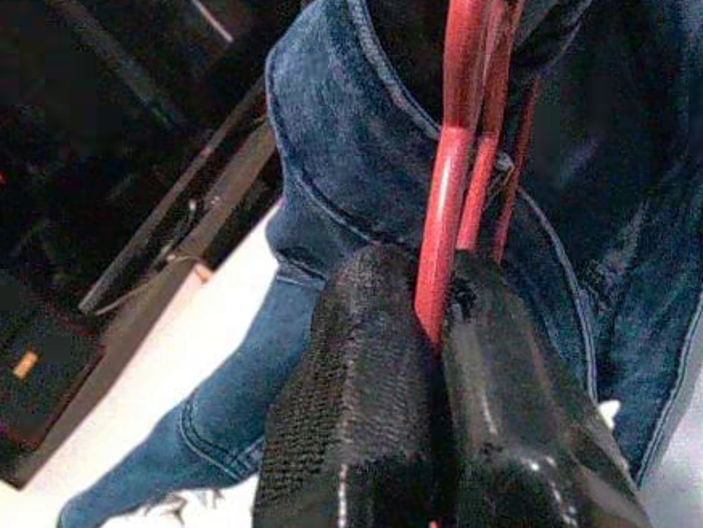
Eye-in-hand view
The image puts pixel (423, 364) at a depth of 7.0 cm.
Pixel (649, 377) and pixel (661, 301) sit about 2.7 cm from each other.
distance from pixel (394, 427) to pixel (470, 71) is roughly 4.0 cm
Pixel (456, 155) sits 7.8 cm from the camera.
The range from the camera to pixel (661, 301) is 22.0 cm.
